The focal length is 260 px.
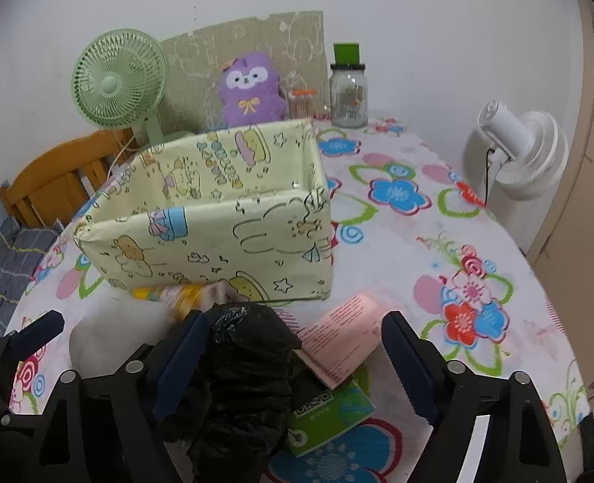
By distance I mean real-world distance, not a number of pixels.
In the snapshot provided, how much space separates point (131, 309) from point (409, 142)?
1.592 ft

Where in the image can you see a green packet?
(330, 414)

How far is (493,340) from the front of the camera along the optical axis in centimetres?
14.8

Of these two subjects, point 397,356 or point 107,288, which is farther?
point 107,288

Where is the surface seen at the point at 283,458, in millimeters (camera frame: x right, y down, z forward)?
(-8, 131, 114)

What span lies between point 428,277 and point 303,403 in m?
0.15

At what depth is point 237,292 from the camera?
0.615 feet

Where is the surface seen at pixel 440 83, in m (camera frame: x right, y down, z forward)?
(0.395, -0.434, 0.523)

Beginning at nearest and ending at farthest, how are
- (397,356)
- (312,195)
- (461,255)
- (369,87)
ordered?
(397,356) → (312,195) → (461,255) → (369,87)

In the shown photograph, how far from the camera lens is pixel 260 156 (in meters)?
0.26

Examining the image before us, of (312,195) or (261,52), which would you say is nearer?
(312,195)

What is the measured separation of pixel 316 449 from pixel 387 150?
42.5cm

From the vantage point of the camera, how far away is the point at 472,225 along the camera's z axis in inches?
9.67

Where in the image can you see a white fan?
(517, 155)

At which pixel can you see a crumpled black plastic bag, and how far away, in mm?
(242,389), 107 mm

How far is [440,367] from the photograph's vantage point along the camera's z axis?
6.6cm

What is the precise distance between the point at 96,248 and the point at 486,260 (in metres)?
0.34

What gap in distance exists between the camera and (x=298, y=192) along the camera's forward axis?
0.450ft

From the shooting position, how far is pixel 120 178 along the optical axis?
0.20m

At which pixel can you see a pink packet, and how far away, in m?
(342, 339), 0.146 m

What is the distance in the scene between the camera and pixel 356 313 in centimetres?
16.6
